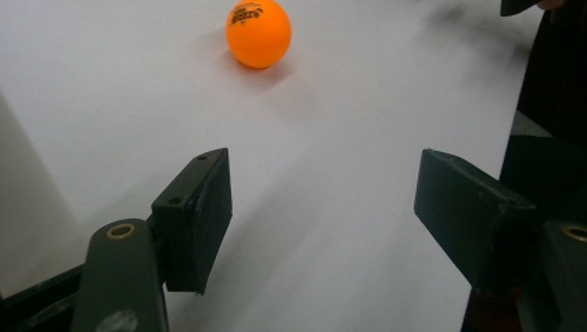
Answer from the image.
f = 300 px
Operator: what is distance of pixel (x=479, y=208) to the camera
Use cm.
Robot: 7.5 cm.
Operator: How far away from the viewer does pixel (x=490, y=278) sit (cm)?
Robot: 7.3 cm.
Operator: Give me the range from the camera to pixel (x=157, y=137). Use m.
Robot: 0.150 m.
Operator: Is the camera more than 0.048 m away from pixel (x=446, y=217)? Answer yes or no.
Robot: Yes.
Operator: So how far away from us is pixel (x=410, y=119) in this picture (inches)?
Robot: 8.3 in.
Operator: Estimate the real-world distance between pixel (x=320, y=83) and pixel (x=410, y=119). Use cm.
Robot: 6.9 cm.
